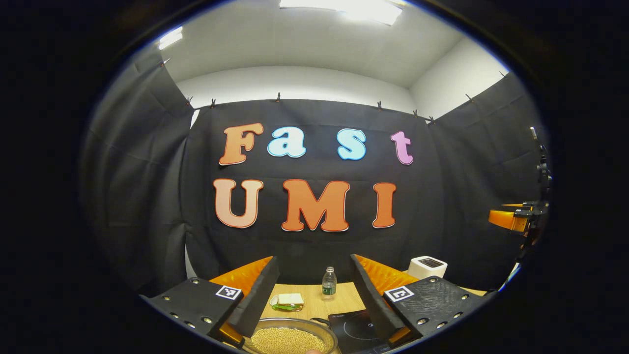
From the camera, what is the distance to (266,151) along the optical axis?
0.823 metres

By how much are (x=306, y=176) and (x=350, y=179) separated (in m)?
0.234

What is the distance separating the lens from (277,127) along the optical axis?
86.0 cm

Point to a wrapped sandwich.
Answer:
[288,300]

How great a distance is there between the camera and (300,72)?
1645 mm

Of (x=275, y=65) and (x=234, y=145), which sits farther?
(x=275, y=65)

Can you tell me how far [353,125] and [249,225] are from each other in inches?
35.25

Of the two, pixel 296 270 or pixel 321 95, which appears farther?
pixel 321 95

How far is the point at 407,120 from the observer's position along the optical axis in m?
0.929

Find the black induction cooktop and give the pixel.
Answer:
(354, 329)

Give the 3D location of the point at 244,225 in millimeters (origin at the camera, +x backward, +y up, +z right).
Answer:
(-763, -287, -384)

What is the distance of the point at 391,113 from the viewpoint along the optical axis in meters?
0.935

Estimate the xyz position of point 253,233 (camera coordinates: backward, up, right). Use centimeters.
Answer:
(-76.0, -33.4, -33.6)

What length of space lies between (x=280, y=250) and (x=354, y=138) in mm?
822

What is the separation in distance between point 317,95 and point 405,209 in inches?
63.19

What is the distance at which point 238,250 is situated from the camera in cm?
74.2

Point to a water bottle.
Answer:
[329,284]

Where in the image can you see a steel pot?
[289,338]

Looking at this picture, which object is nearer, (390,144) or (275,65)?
(390,144)

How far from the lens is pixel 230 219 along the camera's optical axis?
0.760 m

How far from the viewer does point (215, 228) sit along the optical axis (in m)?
0.748
